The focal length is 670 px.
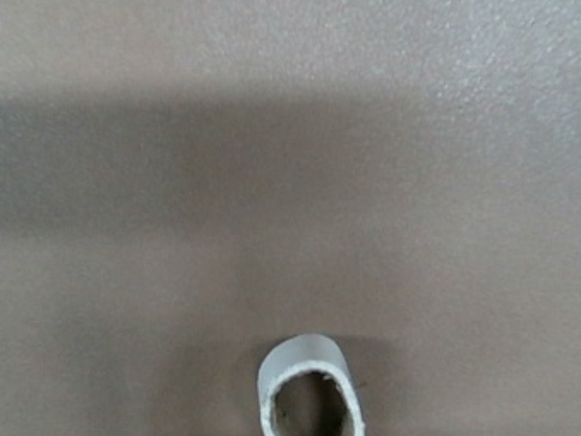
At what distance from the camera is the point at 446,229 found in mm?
143

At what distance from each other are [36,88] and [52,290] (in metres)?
0.045

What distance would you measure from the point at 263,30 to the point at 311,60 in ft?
0.038

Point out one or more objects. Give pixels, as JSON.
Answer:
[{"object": "crushed white ring", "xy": [312, 363]}]

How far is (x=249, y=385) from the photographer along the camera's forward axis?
0.500 ft

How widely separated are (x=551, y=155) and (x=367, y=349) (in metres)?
0.057

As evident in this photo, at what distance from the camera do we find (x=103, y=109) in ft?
0.465

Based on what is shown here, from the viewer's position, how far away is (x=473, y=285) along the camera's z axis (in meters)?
0.145

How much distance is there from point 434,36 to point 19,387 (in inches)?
4.81

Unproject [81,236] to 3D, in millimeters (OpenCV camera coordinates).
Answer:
(-46, 4, 147)

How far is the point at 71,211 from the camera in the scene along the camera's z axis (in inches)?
5.77

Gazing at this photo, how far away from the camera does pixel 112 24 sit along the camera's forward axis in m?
0.138

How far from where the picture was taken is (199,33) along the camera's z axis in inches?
5.42

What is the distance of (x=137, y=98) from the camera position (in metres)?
0.141

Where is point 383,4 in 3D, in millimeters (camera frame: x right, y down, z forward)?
(19, -43, 135)
